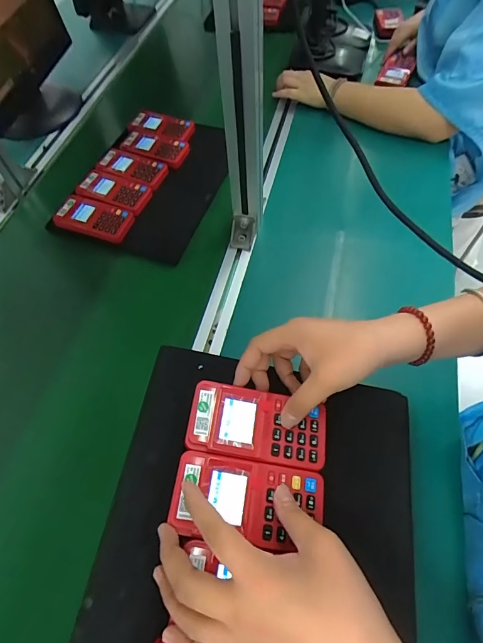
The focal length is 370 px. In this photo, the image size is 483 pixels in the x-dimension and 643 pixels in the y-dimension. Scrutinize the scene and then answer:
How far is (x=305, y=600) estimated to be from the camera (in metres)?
0.21

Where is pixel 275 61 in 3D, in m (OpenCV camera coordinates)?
(0.089, -0.692, 0.970)

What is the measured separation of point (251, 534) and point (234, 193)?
442mm

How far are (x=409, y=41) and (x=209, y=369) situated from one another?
0.84 m

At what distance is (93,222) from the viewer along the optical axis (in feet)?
1.92

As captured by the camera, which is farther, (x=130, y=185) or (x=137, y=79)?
(x=137, y=79)

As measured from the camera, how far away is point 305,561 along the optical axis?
0.23 metres

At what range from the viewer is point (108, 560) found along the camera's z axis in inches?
10.94

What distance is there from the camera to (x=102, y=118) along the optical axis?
972 mm

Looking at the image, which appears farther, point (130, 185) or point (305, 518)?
point (130, 185)

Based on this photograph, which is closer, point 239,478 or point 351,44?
point 239,478

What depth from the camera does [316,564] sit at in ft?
0.74

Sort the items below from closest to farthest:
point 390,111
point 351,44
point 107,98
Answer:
point 390,111
point 351,44
point 107,98

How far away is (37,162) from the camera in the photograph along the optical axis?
0.71m

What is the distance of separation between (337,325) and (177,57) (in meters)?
1.42

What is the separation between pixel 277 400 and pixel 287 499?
0.08m

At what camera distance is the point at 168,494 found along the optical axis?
311mm

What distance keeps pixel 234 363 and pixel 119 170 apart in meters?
0.47

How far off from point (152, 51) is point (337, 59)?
1.645 feet

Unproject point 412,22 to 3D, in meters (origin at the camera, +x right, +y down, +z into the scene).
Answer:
(0.338, -0.591, 0.723)

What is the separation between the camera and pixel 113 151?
26.40 inches

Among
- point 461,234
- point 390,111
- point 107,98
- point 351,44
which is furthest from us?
point 461,234

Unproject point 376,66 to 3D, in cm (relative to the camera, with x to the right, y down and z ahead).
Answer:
(30.2, -57.0, 81.6)
